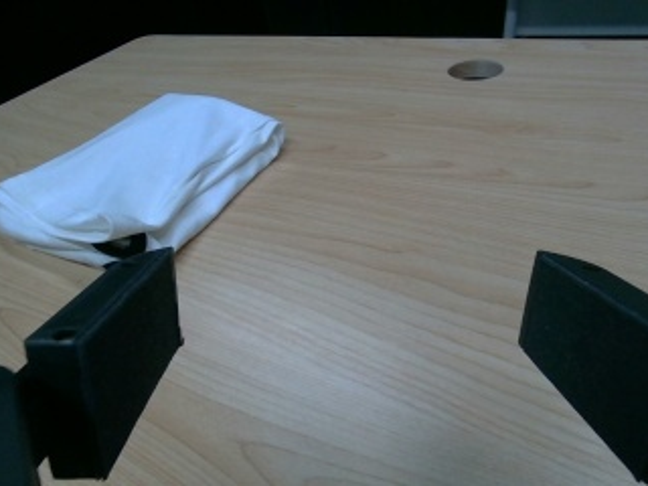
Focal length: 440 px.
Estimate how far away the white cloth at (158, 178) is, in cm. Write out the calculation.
Physical span ≈ 19.1 cm
Edge pixels: (34, 246), (272, 117)
Span in the image = sqrt((272 - 34)^2 + (246 - 117)^2) = 271 px
Depth = focal length * physical span / span in the image = 440 * 19.1 / 271 = 31.0 cm
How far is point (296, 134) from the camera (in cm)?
37.2
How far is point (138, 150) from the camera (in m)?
0.339
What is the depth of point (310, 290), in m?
0.236
